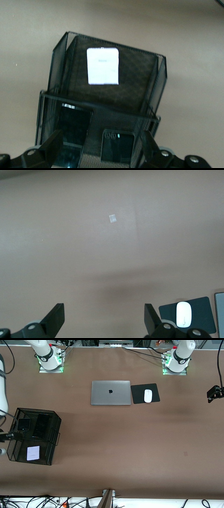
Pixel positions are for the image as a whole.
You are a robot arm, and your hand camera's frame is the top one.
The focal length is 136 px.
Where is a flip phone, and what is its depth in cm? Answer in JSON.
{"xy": [118, 145], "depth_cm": 30.3}
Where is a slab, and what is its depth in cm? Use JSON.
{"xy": [74, 130], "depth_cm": 30.2}
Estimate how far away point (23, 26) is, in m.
0.381
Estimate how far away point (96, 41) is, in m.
0.387
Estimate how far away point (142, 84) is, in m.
0.413
